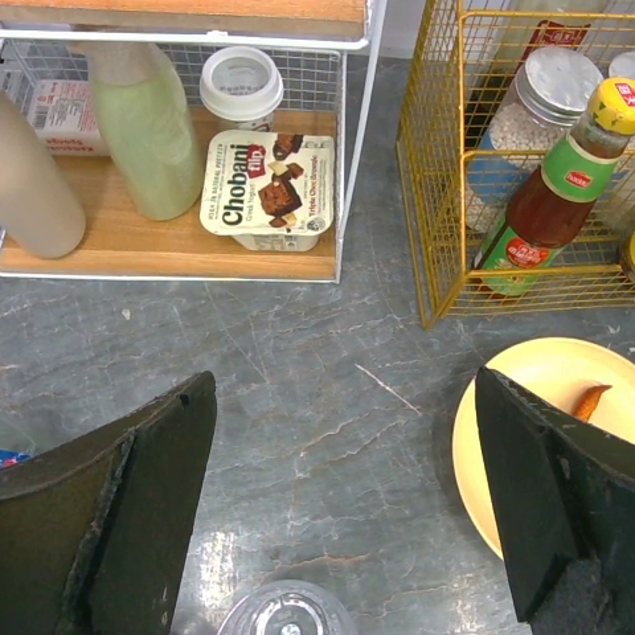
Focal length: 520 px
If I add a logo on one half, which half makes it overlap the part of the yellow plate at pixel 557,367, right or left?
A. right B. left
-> A. right
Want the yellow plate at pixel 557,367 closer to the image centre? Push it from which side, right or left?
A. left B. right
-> B. right
